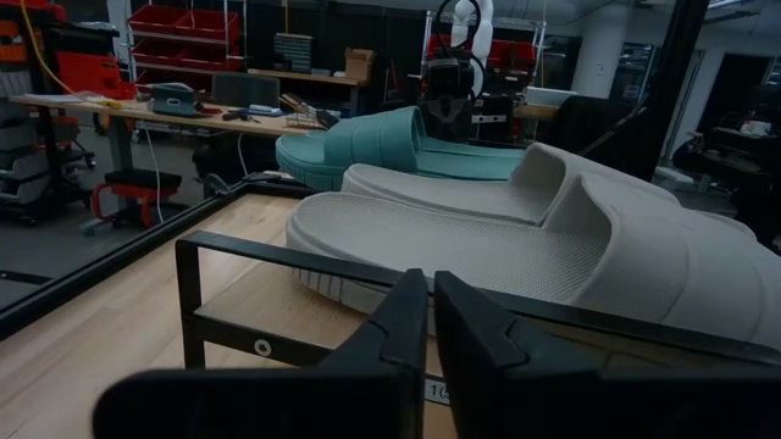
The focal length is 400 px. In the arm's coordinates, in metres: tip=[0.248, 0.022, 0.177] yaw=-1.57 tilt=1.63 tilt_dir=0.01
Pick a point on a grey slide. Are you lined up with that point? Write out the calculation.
Grey slide: at (525, 244)
Where the gripper would land if lowered straight down: below the image
Offset right in the image ≈ 0.058 m
Offset up in the image ≈ 0.089 m
Image right, in the arm's axes = (cos(yaw), sin(yaw)) = (cos(-1.57), sin(-1.57)) = (0.001, -1.000)
Image up, in the arm's axes = (-sin(yaw), cos(yaw)) = (1.000, 0.001)
Move = offset right × image right + offset up × image up = 0.058 × (0.001, -1.000) + 0.089 × (1.000, 0.001) = (0.089, -0.058) m
Goal = tip + move = (0.248, 0.022) + (0.089, -0.058) = (0.337, -0.036) m
Distance to move = √(0.089² + (-0.058)²) = 0.106 m
Lined up (within 0.02 m)? 0.106 ≥ 0.02, so no
